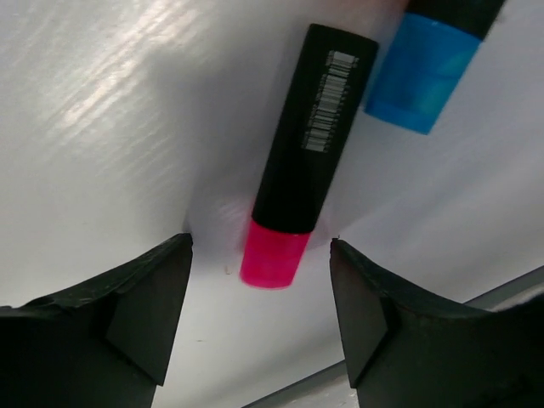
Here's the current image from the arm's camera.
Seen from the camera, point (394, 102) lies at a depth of four inches.
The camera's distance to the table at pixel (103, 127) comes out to five inches.
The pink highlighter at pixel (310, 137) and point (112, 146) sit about three inches from each other.
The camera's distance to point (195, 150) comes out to five inches.
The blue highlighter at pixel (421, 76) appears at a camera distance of four inches.
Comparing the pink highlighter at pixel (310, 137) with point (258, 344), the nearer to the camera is the pink highlighter at pixel (310, 137).
